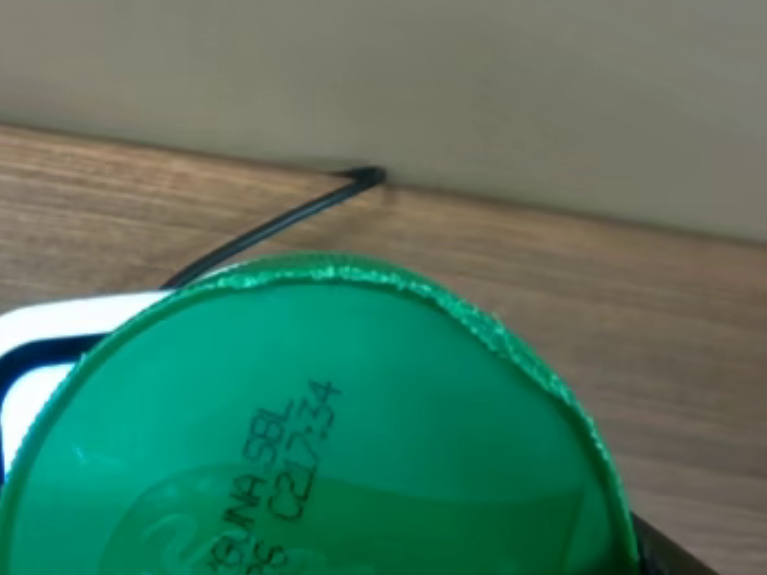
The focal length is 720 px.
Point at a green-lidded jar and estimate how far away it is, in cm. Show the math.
Pixel: (313, 481)
Endpoints: (18, 454), (607, 454)
Apparent size = 607 − 18 = 589 px
Actual size ≈ 6.0 cm
Distance from the camera = focal length × actual size / apparent size = 720 × 6.0 / 589 = 7.3 cm
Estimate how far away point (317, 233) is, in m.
0.29
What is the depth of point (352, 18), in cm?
22.5
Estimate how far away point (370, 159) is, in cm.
29.6
